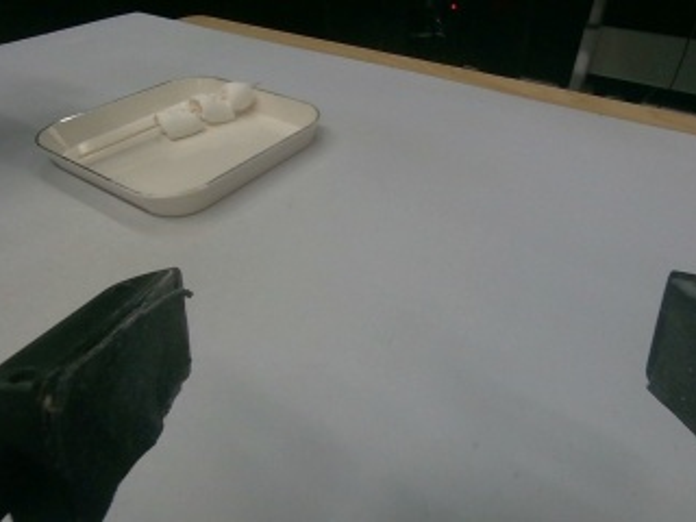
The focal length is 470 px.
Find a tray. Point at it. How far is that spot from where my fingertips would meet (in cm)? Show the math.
Where the fingertips would meet: pixel (406, 288), depth ≈ 11.2 cm
Tray: pixel (170, 201), depth ≈ 26.0 cm
Ahead = object depth - fingertip depth = 26.0 - 11.2 = 14.8 cm
Right of the fingertips ≈ -11.8 cm
Down from the fingertips ≈ -3.9 cm
Distance = √(ahead² + right² + down²) = √(14.8² + (-11.8)² + (-3.9)²) = 19.3 cm
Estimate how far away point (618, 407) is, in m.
0.180
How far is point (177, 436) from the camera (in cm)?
17.1
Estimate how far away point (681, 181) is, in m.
0.305
